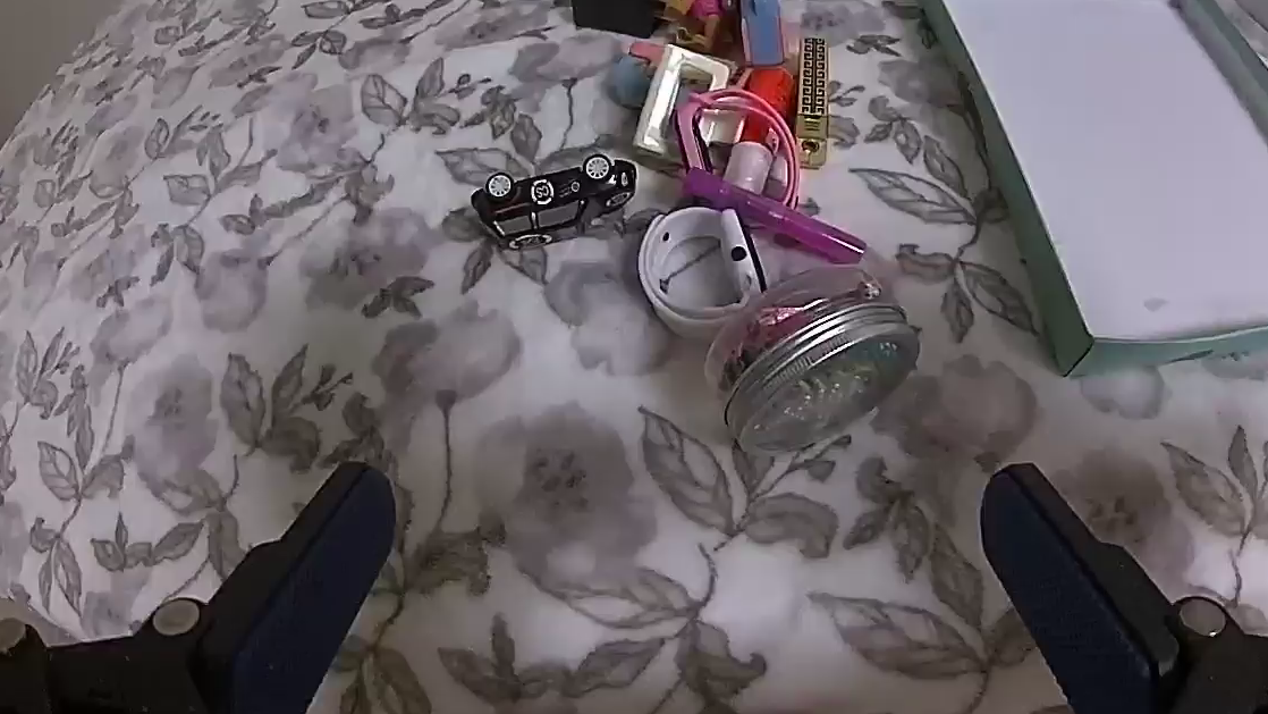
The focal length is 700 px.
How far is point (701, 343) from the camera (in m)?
0.276
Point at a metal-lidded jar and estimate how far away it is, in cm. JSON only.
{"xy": [818, 370], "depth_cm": 20.8}
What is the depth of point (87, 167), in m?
0.396
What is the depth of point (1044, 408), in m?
0.244
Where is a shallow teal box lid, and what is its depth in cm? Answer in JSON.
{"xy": [1084, 35], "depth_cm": 37.6}
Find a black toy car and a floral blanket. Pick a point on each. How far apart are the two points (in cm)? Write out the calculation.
Black toy car: at (557, 200), depth ≈ 29.2 cm
Floral blanket: at (234, 285), depth ≈ 31.1 cm
Offset in the image plane ≈ 18.6 cm
Depth offset = 31.1 - 29.2 = 1.9 cm
Distance = √(offset in the image plane² + depth offset²) = √(18.6² + 1.9²) = 18.7 cm
